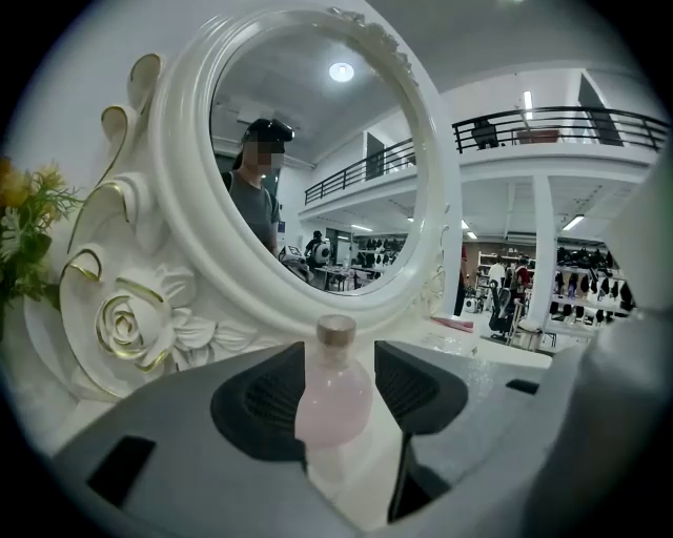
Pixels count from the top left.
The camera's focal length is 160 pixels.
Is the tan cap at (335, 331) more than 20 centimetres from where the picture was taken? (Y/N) N
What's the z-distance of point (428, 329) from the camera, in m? 0.313 metres
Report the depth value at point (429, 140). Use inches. 12.5 inches
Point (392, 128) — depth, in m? 3.015 metres
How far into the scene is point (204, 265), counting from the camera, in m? 0.091 metres
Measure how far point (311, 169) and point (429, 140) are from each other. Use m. 5.845 metres
